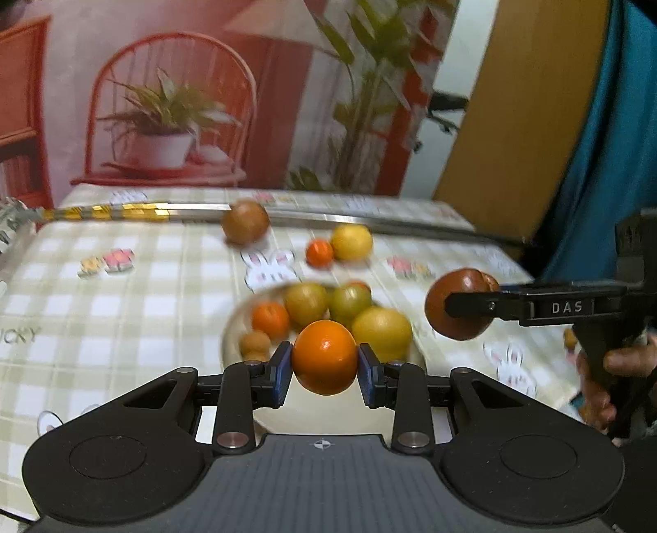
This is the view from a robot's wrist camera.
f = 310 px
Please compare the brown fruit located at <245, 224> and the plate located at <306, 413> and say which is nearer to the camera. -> The plate, I think.
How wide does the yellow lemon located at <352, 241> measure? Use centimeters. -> My estimate is 6.1 centimeters.
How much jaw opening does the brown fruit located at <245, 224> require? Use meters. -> It's about 0.063 meters across.
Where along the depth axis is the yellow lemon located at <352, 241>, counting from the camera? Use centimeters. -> About 42.0 centimeters from the camera.
